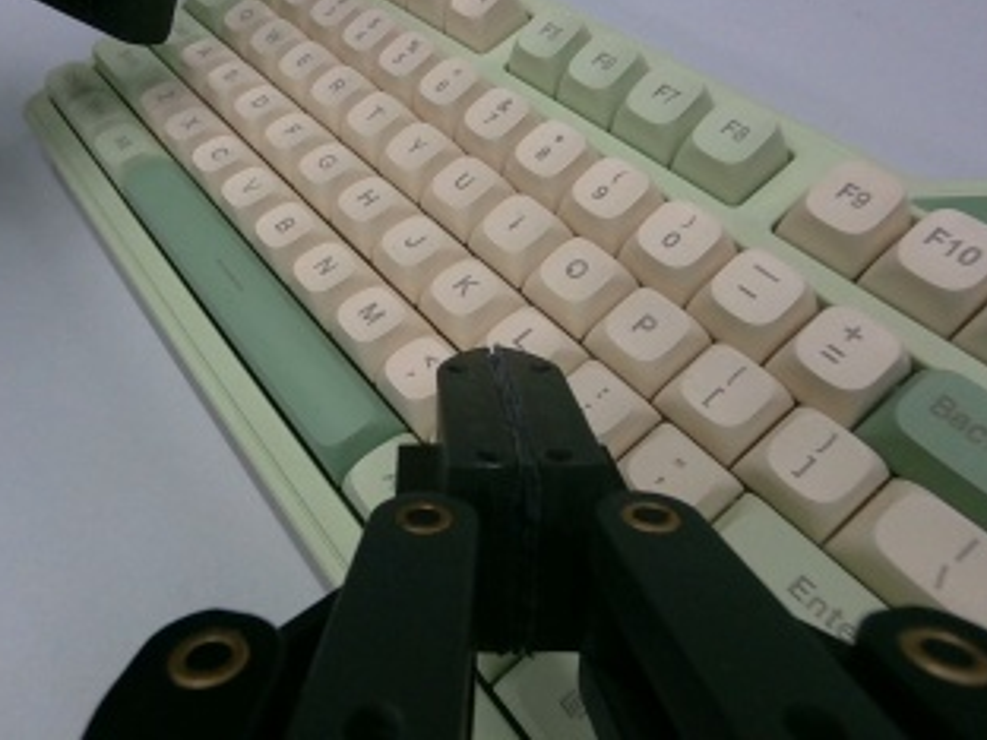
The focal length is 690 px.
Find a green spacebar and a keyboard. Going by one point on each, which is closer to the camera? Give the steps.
Green spacebar: at (343, 419), depth ≈ 13.9 cm
Keyboard: at (403, 172), depth ≈ 17.3 cm
Depths: 13.9 < 17.3
Closer: green spacebar
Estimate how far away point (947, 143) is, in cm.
17.3
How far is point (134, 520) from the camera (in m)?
0.165
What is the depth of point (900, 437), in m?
0.113
